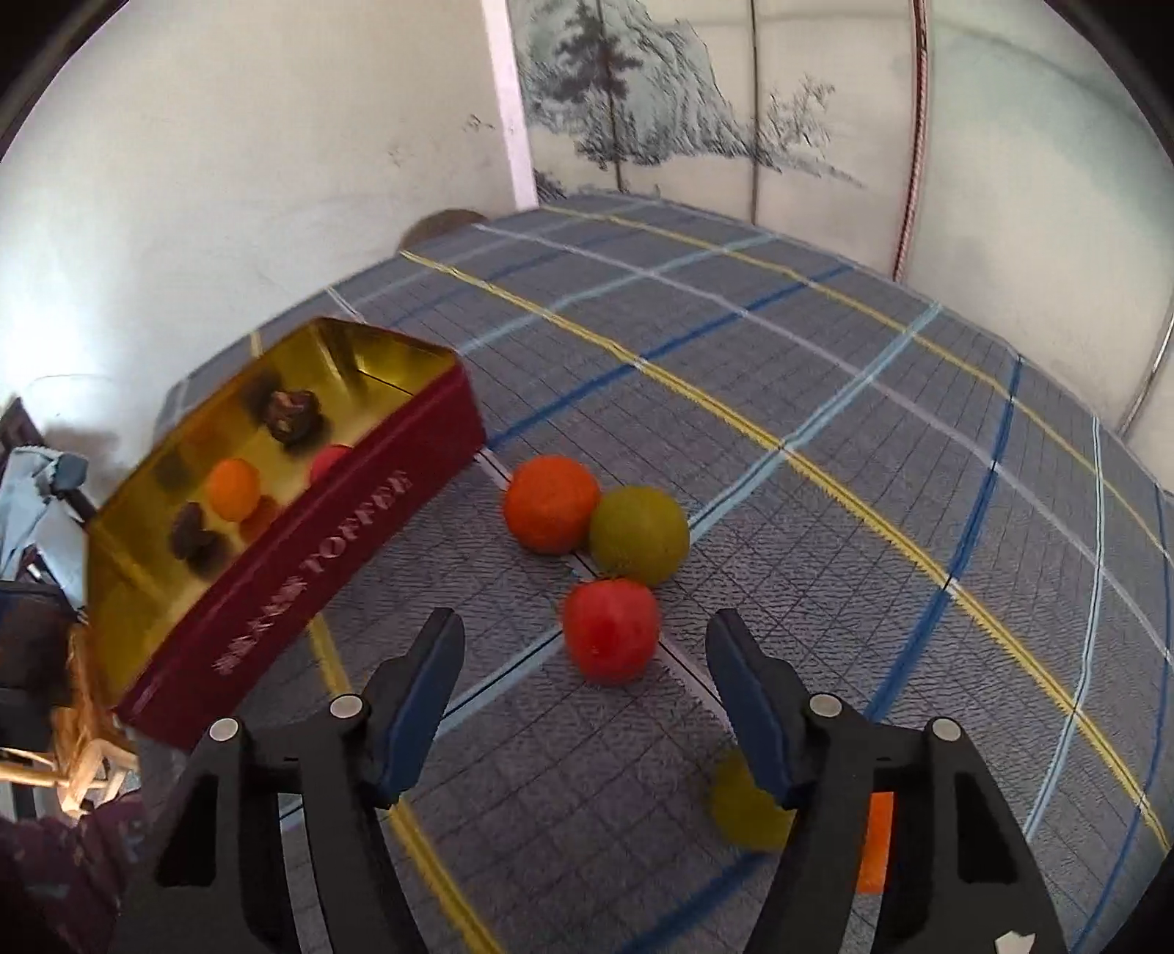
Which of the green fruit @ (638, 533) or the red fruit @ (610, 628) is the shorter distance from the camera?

Pretty sure it's the red fruit.

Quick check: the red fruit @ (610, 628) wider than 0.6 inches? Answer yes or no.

Yes.

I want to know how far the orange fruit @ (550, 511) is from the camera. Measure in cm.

It's 16.2 centimeters away.

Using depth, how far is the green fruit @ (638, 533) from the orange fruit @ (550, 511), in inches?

Around 1.3 inches.

